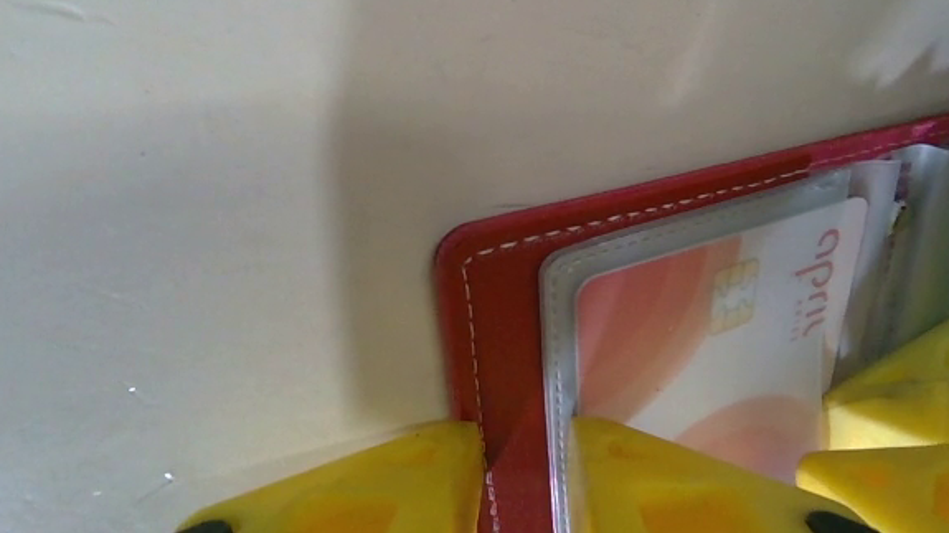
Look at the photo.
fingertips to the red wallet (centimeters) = 3.1
